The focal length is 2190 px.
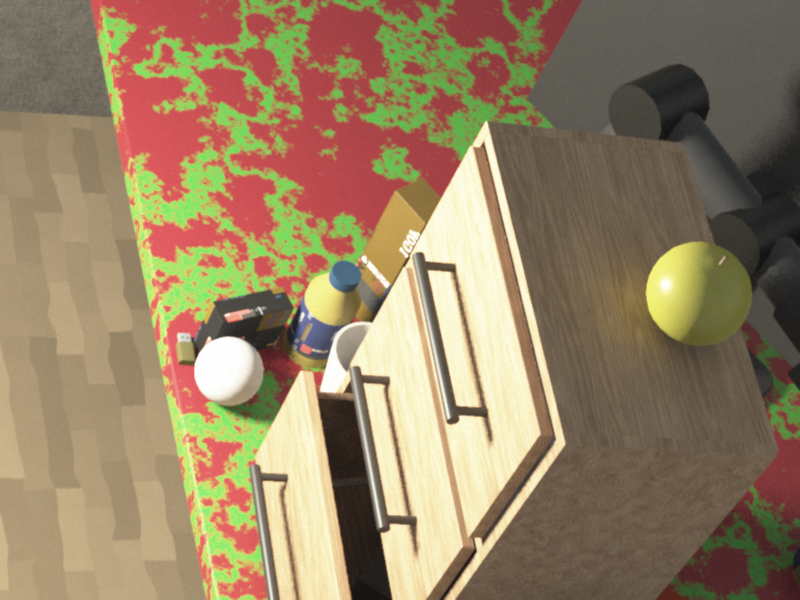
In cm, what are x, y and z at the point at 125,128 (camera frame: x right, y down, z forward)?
(-29.2, -18.2, 233.4)

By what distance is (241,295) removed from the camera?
84.94 inches

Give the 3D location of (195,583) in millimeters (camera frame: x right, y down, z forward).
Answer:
(-293, 407, 3148)

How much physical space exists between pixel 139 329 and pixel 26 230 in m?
0.242

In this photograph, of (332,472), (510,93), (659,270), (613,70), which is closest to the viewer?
(659,270)

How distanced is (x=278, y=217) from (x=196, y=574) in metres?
0.972

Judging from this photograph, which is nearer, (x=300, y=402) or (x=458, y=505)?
(x=458, y=505)

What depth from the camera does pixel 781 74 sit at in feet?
7.023

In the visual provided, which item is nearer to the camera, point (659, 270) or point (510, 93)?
point (659, 270)

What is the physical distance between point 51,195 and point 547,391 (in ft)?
6.502

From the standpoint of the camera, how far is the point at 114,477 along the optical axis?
126.39 inches

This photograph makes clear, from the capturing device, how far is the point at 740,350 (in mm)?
1726

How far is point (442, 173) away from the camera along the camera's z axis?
245.4 cm

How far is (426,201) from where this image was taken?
2.166 meters

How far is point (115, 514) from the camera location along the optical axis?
3172 mm

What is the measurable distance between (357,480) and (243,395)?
0.138 m

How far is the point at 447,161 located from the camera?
2468 millimetres
